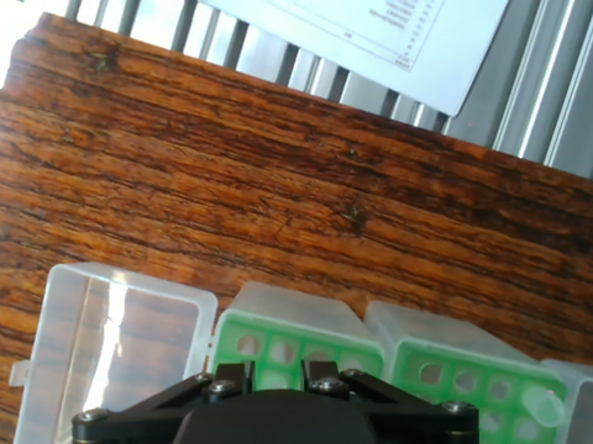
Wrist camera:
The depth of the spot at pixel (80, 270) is 305 mm.
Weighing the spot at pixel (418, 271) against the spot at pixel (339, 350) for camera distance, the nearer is the spot at pixel (339, 350).
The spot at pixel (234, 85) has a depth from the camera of 405 mm.
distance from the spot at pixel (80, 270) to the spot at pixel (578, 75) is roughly 367 mm
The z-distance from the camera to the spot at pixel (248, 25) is 404 mm.
